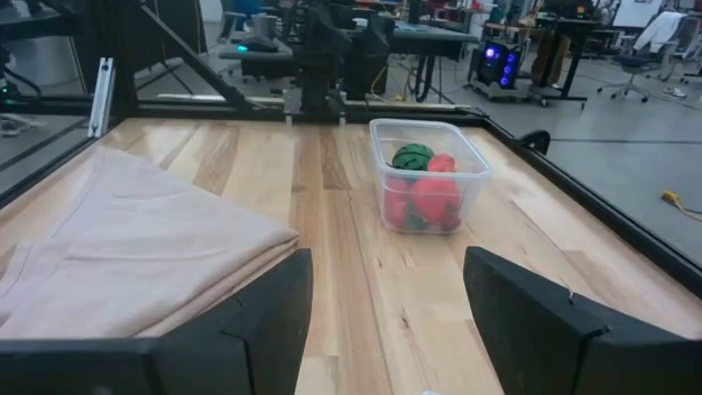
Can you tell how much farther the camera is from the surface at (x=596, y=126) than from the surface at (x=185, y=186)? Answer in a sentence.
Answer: Along the optical axis, the surface at (x=596, y=126) is offset behind the surface at (x=185, y=186) by 130.7 in.
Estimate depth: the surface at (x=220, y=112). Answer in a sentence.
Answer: The surface at (x=220, y=112) appears at a camera distance of 28.3 in.
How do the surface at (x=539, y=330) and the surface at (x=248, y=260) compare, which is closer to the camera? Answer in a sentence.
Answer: When the surface at (x=539, y=330) and the surface at (x=248, y=260) are compared by distance to the camera, the closer is the surface at (x=539, y=330).
